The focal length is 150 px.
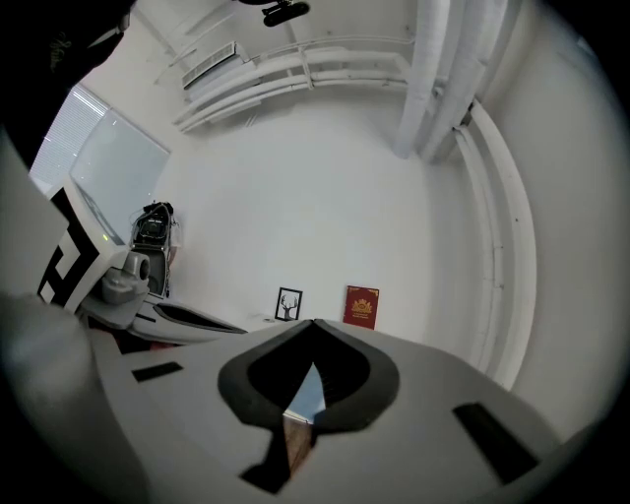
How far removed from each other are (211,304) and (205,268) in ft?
1.042

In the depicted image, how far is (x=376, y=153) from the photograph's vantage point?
97.3 cm

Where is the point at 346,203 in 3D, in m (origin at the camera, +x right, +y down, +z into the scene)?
(0.212, -0.313, 0.944)

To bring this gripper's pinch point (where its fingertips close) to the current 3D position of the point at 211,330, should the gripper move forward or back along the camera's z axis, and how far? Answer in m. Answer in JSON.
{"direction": "back", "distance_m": 0.018}

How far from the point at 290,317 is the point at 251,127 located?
205.4 cm

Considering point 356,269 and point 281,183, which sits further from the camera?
point 281,183

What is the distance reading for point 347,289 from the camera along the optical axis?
80.1 centimetres

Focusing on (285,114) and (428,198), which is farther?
(285,114)

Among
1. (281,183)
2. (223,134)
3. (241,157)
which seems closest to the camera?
(281,183)

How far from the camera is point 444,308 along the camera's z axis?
68.4 centimetres

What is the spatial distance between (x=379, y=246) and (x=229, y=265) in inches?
42.27

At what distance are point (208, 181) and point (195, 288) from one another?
1.140 m

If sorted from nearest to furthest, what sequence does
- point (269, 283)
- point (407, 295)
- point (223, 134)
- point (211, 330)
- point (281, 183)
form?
point (211, 330) < point (407, 295) < point (269, 283) < point (281, 183) < point (223, 134)

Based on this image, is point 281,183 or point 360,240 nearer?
point 360,240

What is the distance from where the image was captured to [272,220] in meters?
1.044

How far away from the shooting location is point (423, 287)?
0.742m

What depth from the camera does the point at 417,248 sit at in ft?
2.597

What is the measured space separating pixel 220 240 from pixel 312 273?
0.833 metres

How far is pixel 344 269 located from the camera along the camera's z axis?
2.847ft

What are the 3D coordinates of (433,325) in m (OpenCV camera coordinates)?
(0.699, 0.442, 0.681)

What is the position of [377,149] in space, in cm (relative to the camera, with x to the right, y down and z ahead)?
(48.9, -79.4, 97.8)

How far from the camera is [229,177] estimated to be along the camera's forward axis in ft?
4.142

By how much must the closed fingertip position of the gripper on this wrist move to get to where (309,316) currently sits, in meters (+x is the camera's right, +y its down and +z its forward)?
(-0.025, 0.347, 0.747)

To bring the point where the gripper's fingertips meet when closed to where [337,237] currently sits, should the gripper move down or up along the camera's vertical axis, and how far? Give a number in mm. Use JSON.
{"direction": "up", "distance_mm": 133}

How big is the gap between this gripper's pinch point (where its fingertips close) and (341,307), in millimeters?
789

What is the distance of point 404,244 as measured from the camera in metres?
0.816

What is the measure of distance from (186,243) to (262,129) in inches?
58.03
